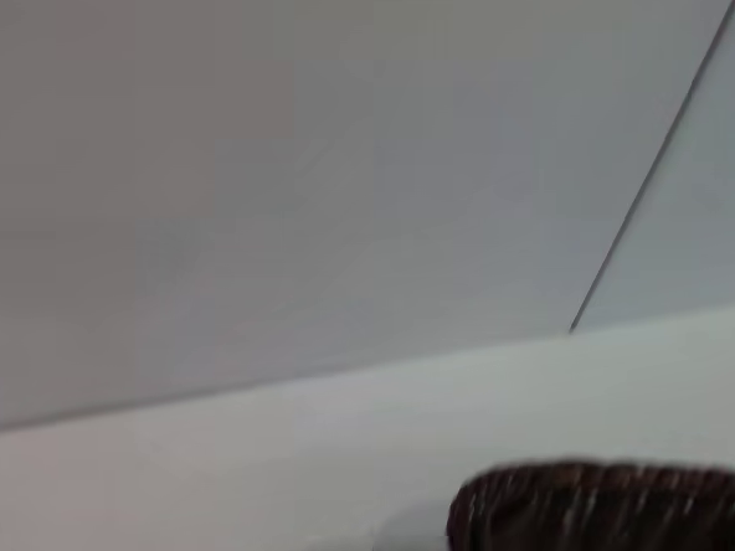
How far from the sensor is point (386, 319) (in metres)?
0.482

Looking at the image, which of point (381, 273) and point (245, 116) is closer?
point (245, 116)

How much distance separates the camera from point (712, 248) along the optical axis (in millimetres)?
558

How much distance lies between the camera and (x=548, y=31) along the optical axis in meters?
0.359

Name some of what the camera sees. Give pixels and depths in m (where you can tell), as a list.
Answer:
- basket (610, 520)
- pale wall panel (348, 166): 0.374 m
- white table (226, 478): 0.450 m

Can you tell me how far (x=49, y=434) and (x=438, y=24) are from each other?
0.323 meters

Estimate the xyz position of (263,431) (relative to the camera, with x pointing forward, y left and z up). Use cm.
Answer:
(47.7, 6.5, -9.9)

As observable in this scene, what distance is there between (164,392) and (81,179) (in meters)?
0.176

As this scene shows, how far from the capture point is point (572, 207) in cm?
45.5

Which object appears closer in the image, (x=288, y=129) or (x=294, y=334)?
(x=288, y=129)

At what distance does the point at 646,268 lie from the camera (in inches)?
21.51

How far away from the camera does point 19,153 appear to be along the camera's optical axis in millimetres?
317

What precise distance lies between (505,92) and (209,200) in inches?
6.05

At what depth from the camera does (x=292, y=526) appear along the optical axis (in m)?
0.433

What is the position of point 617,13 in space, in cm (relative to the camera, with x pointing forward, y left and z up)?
(36.2, -11.8, 12.4)

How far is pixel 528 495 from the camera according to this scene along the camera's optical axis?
1.111 feet
